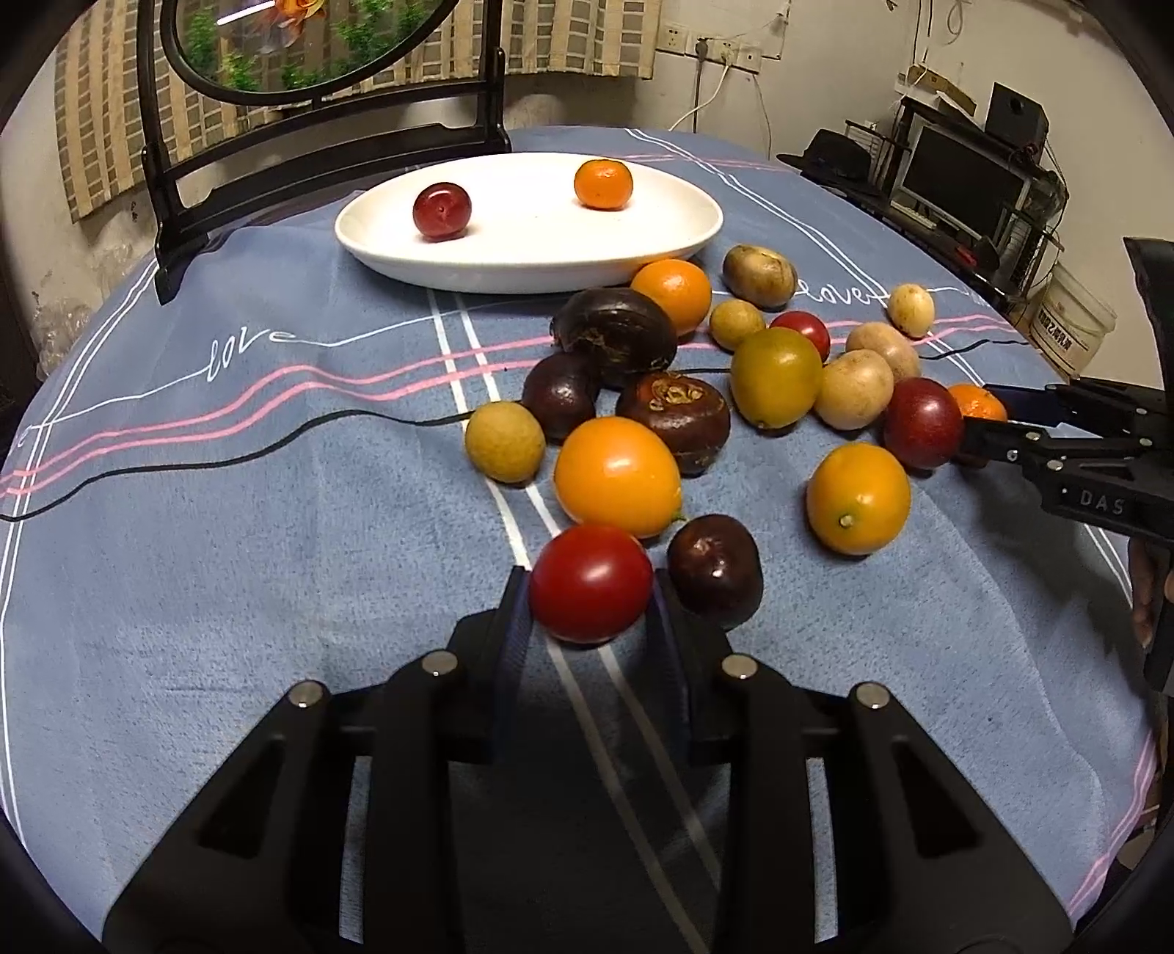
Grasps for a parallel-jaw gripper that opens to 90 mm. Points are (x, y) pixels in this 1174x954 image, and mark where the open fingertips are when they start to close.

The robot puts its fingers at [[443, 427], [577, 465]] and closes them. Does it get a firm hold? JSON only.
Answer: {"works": true}

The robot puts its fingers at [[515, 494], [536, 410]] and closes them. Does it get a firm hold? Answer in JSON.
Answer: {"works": false, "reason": "blocked"}

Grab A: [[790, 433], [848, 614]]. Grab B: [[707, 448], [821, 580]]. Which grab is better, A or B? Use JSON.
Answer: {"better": "A", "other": "slips"}

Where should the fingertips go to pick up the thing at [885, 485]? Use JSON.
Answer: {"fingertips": [[789, 458], [902, 570]]}

